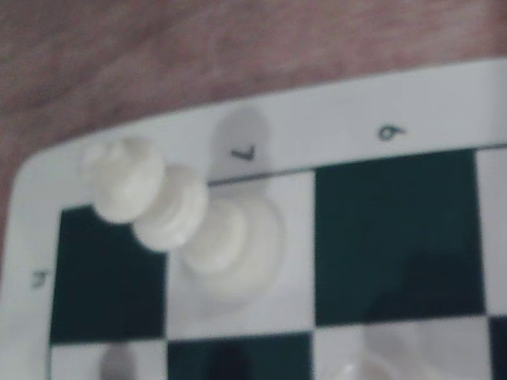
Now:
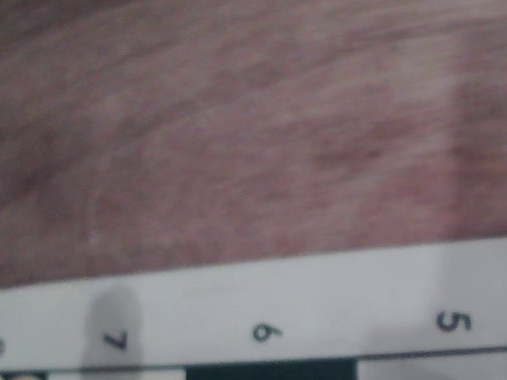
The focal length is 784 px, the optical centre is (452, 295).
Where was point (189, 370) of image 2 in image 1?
[319, 171]
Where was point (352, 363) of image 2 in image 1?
[471, 152]
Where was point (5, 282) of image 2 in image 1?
[123, 120]
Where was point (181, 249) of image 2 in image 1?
[305, 71]
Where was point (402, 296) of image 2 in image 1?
out of view
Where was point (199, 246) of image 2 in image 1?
[323, 67]
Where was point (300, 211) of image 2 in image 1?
[415, 34]
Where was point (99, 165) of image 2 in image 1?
[218, 12]
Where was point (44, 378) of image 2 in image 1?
hidden
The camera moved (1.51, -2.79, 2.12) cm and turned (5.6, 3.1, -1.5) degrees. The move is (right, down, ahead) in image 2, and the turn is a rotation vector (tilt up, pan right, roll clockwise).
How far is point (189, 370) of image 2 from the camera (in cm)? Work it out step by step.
Same point in image 1: (319, 171)
Lens distortion: too large to triangulate
Depth ≈ 15.4 cm
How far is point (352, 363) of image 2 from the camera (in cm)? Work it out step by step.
Same point in image 1: (471, 152)
Lens distortion: small
With the camera's turn undone = (471, 152) rotated by (-5.6, -3.1, 1.5) degrees = (431, 230)
Disparity in y = 230 - 363 = -133 px
Pixels from centre = 230 - 295 = -65 px
Depth = (focal length · move down - pixels from centre · move ahead) / disparity = (784 · (-2.79) - (-65) · 2.12) / (-133) = (-2187.36 - (-137.8)) / (-133) = -2049.56 / (-133) = 15.4 cm
